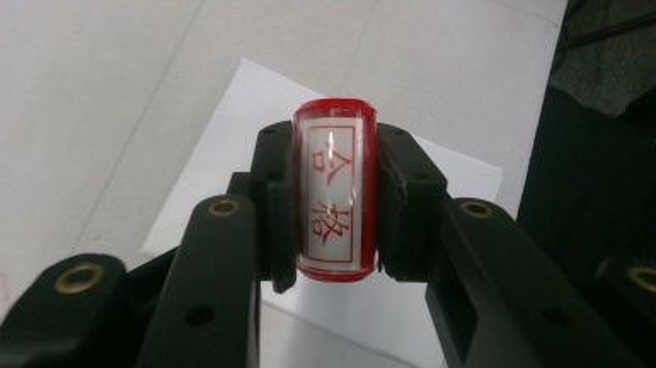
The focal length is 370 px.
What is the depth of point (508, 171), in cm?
19.8
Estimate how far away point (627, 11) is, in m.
0.99
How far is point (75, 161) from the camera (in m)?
0.18
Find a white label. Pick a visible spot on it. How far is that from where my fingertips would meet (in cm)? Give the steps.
Where the fingertips would meet: at (321, 173), depth ≈ 10.8 cm
White label: at (333, 196), depth ≈ 9.6 cm
Forward = object depth - fingertip depth = 9.6 - 10.8 = -1.2 cm
Right of the fingertips ≈ 0.3 cm
Down from the fingertips ≈ 0.7 cm
Total distance = √(forward² + right² + down²) = √((-1.2)² + 0.3² + 0.7²) = 1.4 cm
